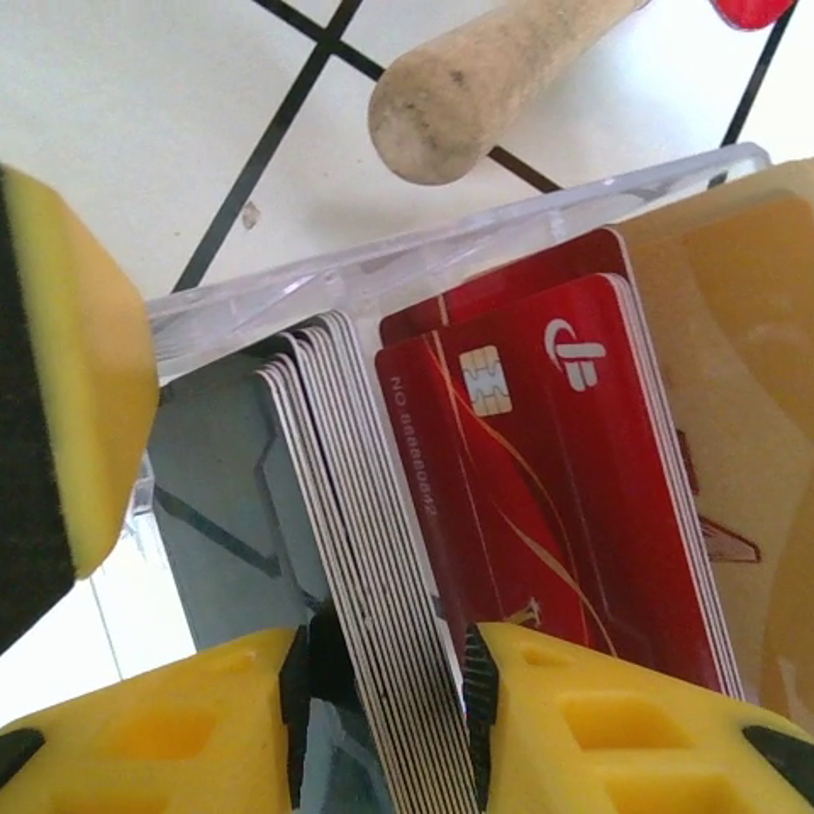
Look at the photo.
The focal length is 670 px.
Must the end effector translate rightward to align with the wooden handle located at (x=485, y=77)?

Yep.

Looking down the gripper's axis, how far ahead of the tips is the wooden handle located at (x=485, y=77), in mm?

54mm.

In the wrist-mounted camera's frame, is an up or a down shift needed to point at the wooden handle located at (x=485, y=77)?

Up.

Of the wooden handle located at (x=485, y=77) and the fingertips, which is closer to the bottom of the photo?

The fingertips.

